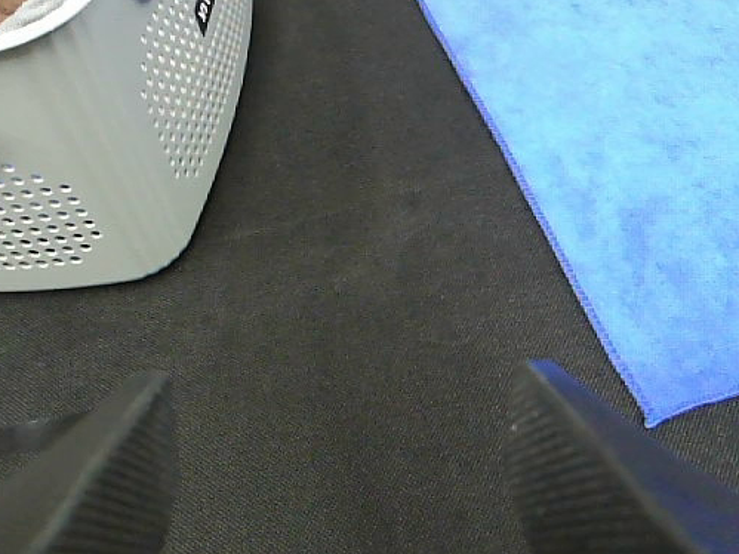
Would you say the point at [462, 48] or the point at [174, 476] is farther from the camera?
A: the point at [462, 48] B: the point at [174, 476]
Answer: A
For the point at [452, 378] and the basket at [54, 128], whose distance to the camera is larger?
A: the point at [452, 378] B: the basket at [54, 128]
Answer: A
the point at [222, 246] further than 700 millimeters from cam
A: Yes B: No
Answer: B
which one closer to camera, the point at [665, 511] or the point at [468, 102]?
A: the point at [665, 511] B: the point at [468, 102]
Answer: A
